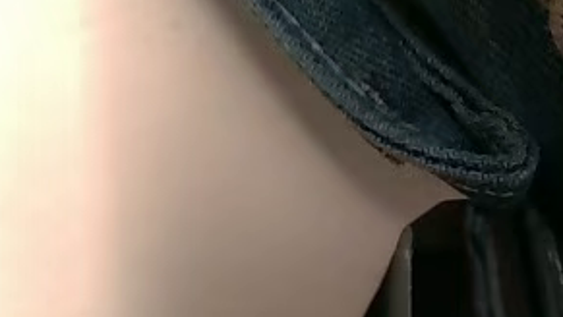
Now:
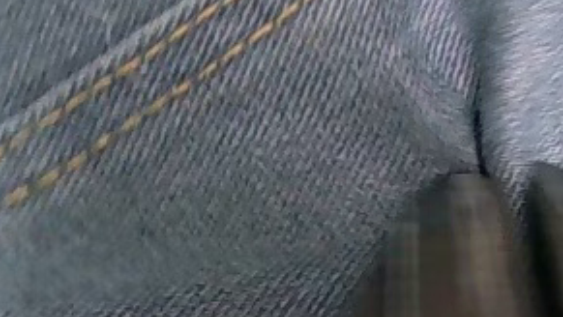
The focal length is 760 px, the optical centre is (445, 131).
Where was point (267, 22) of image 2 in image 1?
out of view
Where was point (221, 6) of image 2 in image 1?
out of view
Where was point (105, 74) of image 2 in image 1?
out of view
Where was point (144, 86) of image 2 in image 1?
out of view
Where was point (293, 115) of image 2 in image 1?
out of view
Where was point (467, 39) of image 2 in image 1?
out of view
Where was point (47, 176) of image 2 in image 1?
out of view
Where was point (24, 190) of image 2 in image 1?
out of view
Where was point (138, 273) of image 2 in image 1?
out of view
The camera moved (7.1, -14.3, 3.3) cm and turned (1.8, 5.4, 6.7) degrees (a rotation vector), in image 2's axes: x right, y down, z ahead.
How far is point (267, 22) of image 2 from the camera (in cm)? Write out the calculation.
Same point in image 1: out of view, so can't triangulate
Estimated depth: about 9.6 cm
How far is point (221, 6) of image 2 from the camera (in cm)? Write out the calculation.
Same point in image 1: out of view, so can't triangulate
Estimated depth: about 9.5 cm
